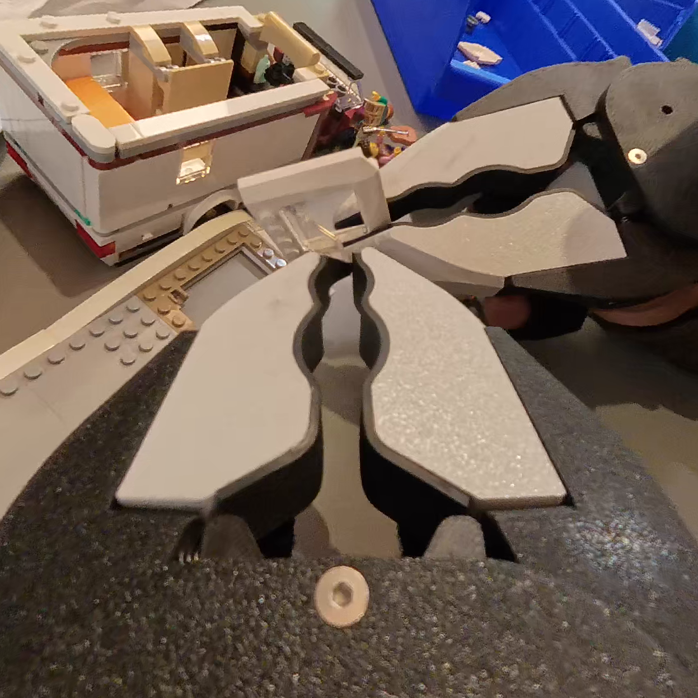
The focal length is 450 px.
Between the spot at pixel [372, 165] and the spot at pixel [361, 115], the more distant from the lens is the spot at pixel [361, 115].
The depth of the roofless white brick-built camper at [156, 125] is 0.14 m.
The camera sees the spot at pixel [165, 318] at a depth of 0.18 m.
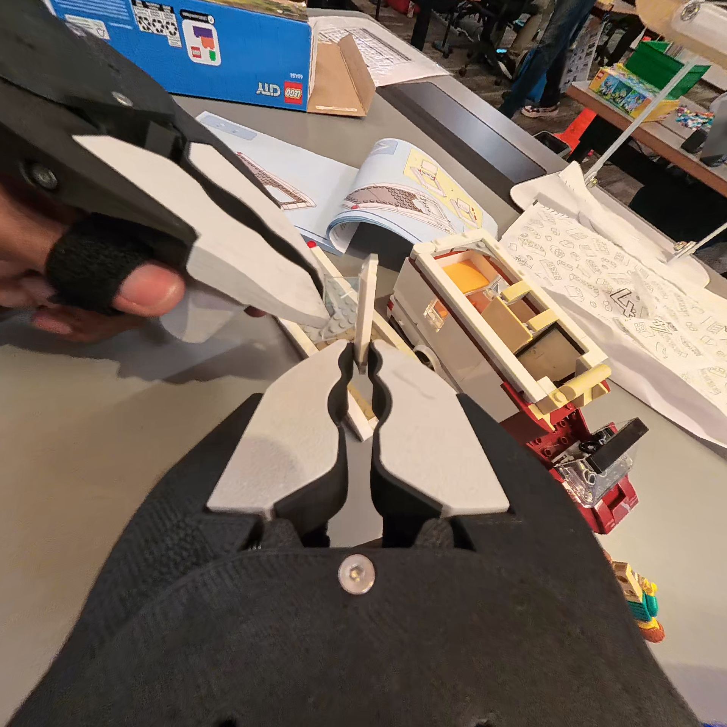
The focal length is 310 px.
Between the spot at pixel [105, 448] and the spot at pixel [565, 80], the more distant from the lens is the spot at pixel [565, 80].
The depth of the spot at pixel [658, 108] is 1.10 m.
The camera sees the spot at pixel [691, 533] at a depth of 0.20 m.
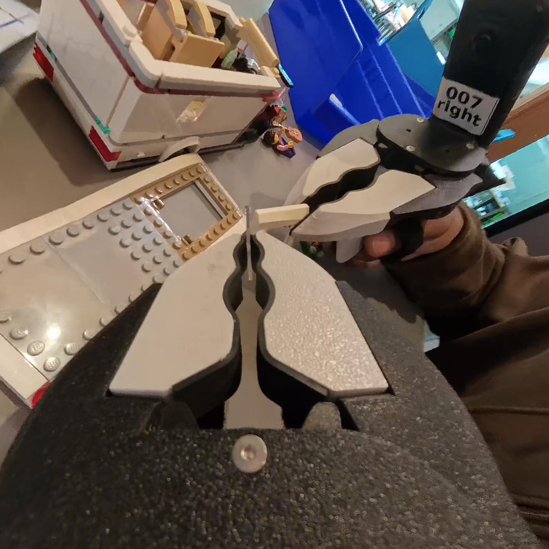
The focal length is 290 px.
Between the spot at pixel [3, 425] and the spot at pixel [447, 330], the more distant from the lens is the spot at pixel [447, 330].
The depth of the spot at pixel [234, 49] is 0.20 m.
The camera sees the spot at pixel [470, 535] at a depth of 0.05 m.
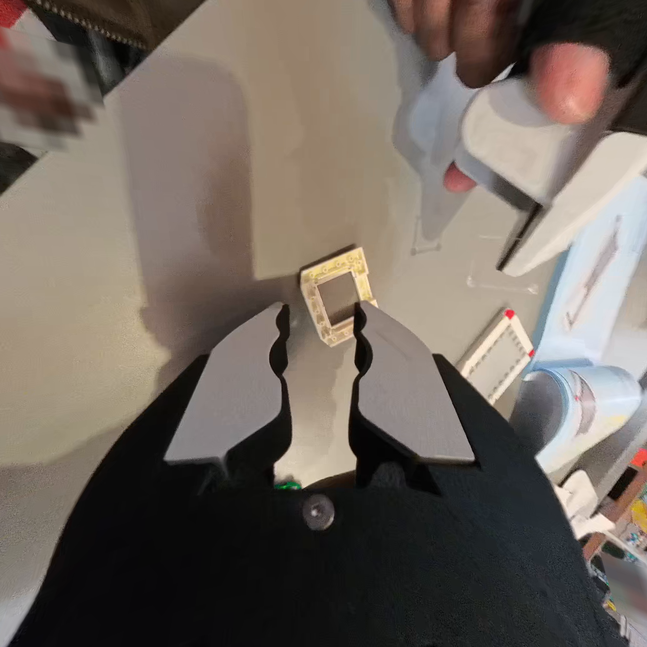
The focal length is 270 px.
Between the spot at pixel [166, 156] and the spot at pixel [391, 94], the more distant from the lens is the spot at pixel [391, 94].
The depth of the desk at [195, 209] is 0.12 m.
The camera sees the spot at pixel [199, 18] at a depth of 0.11 m.
